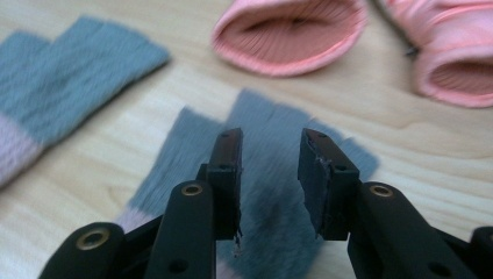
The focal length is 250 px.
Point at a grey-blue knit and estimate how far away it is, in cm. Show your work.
Location: (101, 55)
Edges: (14, 120), (134, 32)
Size in pixels = sqrt((134 - 14)**2 + (120 - 32)**2) = 149 px
True size ~ 9.9 cm
Depth = focal length * true size / size in pixels = 250 * 9.9 / 149 = 16.6 cm
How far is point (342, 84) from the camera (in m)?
0.187
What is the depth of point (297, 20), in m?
0.173
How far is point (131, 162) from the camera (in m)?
0.150
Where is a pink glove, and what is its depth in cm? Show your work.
Location: (279, 37)
Edges: (213, 38), (357, 38)
Size in pixels = 357 - 213 = 144 px
True size ~ 9.6 cm
Depth = focal length * true size / size in pixels = 250 * 9.6 / 144 = 16.7 cm
